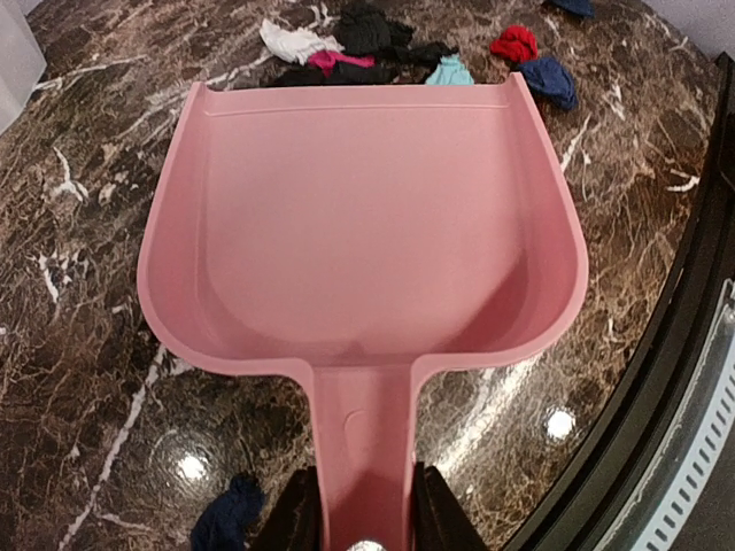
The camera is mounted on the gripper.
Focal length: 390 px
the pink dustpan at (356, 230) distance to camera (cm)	14.4
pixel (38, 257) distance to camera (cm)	21.0
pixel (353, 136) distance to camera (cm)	15.8
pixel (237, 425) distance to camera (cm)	19.1
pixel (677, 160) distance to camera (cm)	25.5
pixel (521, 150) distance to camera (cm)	14.0
